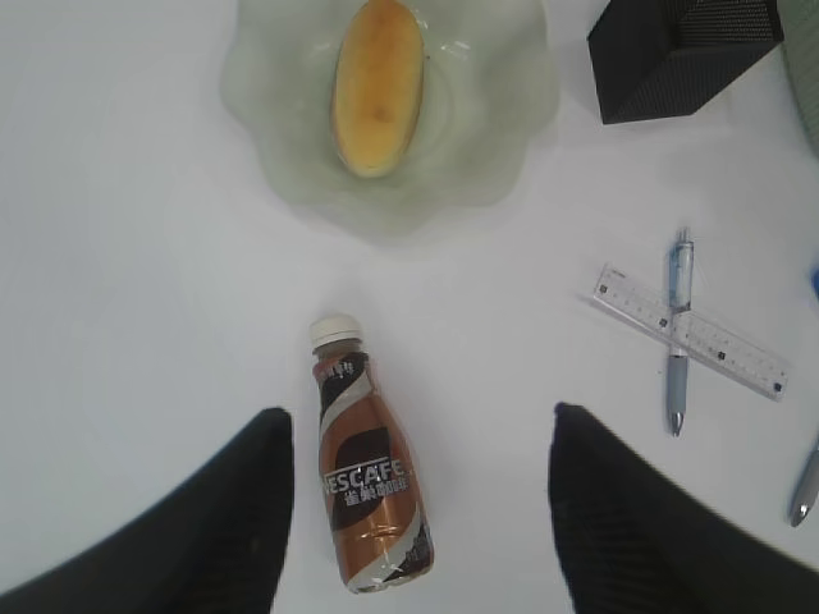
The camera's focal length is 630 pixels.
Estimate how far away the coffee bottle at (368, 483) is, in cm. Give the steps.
True span ≈ 16.4 cm
Endpoints: (329, 317), (393, 586)
Apparent span = √((393 − 329)² + (586 − 317)²) = 277 px
Distance = focal length × true span / apparent span = 630 × 16.4 / 277 = 37.3 cm
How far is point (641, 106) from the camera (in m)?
0.451
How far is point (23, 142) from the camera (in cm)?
44.0
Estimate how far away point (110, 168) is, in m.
0.442
